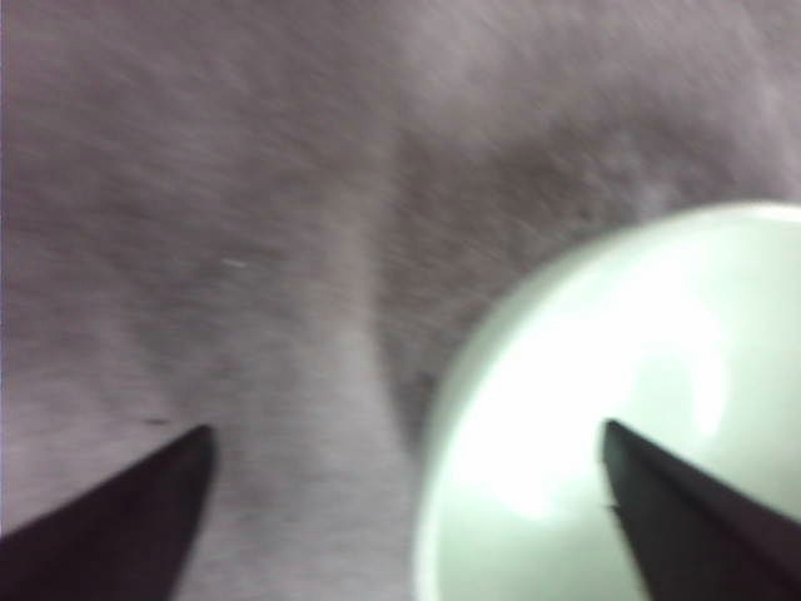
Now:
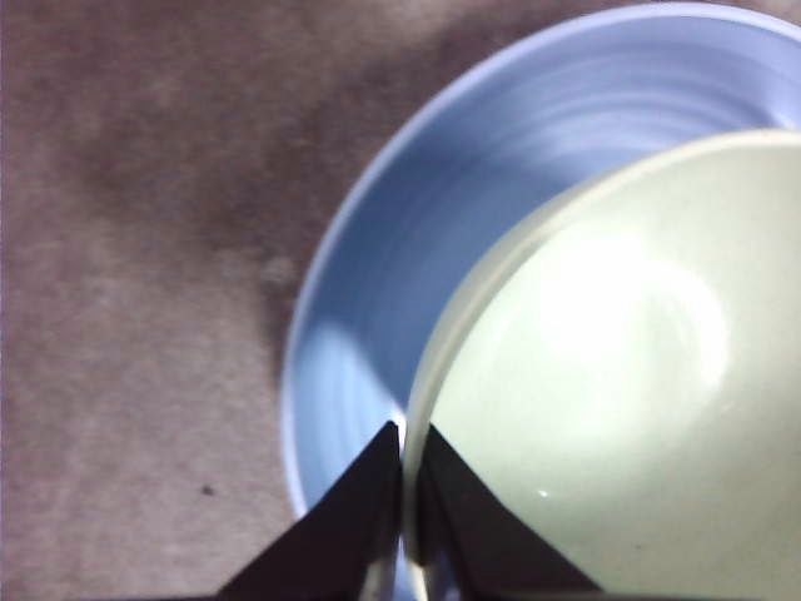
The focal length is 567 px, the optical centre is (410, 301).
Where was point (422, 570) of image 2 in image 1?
moved
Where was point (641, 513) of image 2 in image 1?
out of view
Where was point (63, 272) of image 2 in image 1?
out of view
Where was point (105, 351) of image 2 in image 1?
out of view
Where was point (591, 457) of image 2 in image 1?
out of view
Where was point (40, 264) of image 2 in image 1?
out of view
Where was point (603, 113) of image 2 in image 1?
out of view
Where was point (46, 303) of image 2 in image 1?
out of view
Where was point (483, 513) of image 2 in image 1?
on the gripper
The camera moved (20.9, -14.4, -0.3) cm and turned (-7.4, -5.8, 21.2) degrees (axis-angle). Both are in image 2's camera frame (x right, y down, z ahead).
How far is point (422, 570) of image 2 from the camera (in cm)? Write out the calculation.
In image 1: it moved, so can't triangulate
Estimated depth ~ 10.1 cm
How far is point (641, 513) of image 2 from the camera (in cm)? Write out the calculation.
In image 1: out of view, so can't triangulate
Estimated depth ~ 15.0 cm
